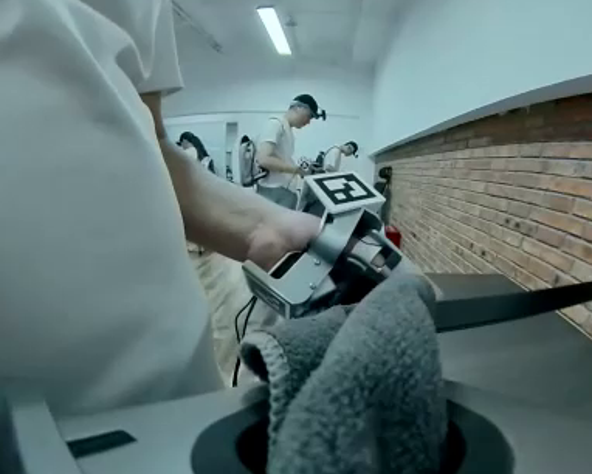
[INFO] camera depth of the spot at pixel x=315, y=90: 3883mm
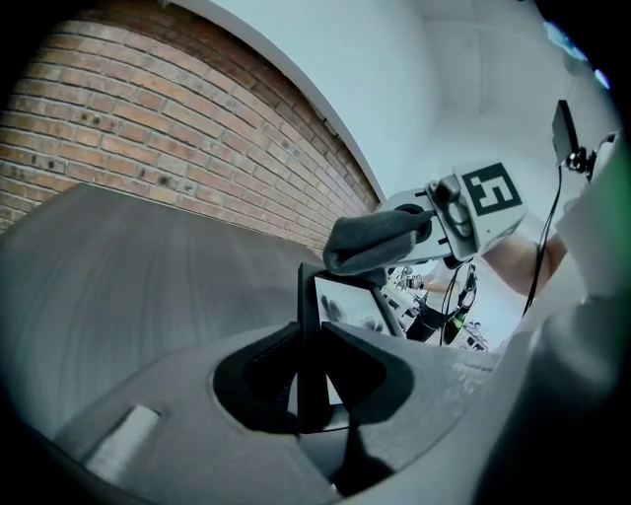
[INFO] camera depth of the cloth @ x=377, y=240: 158mm
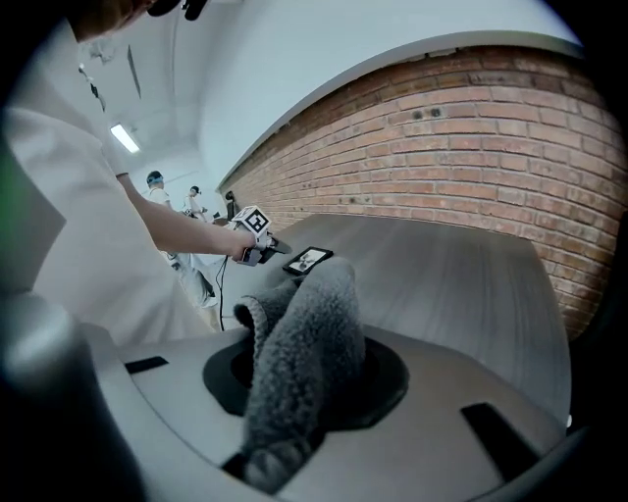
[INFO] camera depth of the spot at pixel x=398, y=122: 456mm
